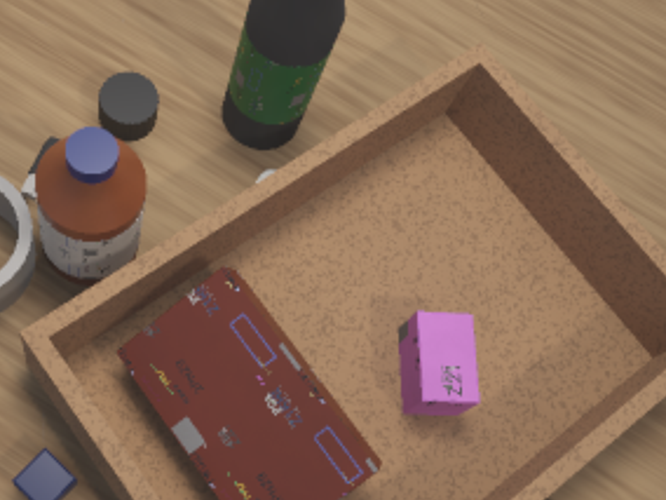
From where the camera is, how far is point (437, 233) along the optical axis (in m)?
0.72

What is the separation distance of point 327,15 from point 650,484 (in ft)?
1.28

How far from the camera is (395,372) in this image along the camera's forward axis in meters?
0.68

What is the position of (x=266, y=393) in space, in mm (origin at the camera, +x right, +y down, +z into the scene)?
(-41, 87, 583)

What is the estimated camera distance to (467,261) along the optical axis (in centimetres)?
71.9

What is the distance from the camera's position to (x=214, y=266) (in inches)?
26.40

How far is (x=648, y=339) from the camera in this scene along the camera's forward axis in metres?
0.72

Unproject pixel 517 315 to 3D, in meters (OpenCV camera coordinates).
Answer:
(0.131, 0.047, 0.713)

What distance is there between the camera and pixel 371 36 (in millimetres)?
775

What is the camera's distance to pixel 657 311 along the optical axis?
694 mm

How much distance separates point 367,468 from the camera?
0.57 metres
